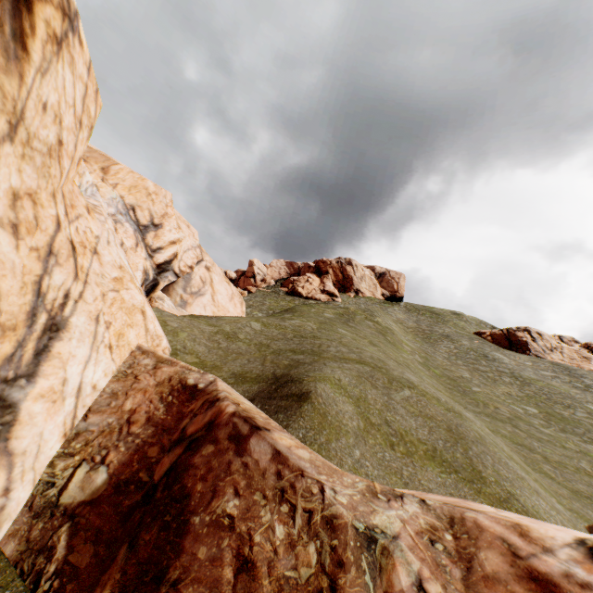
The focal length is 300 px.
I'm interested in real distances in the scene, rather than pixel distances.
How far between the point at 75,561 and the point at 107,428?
276 centimetres

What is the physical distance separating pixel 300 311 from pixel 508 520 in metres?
23.5

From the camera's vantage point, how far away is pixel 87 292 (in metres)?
7.47

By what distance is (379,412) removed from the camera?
9.15m

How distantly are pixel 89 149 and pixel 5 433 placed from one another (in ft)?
49.7

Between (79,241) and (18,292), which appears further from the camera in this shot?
(79,241)

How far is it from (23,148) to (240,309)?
78.0ft

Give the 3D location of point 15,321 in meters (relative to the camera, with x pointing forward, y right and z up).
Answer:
(5.16, -4.90, -0.44)

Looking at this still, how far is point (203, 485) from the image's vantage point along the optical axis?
14.8 ft

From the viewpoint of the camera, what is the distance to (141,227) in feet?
50.6

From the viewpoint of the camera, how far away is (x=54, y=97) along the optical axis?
199 inches

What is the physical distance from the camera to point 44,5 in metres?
4.41

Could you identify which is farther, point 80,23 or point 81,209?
point 81,209

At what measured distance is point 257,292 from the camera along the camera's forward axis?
67.0 meters

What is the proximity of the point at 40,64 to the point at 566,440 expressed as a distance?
25547 mm

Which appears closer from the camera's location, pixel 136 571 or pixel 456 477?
pixel 136 571

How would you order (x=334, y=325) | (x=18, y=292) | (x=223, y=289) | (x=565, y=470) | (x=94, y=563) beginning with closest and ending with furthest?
1. (x=94, y=563)
2. (x=18, y=292)
3. (x=565, y=470)
4. (x=334, y=325)
5. (x=223, y=289)

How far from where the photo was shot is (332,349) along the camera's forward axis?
14602mm

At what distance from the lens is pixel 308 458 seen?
5008mm

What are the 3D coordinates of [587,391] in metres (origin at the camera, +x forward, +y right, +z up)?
(29.25, 28.75, -9.37)

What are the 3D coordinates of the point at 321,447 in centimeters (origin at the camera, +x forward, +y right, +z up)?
(682, 59, -346)

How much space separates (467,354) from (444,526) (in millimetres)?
36706

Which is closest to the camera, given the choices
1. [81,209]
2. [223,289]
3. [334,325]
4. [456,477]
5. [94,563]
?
[94,563]
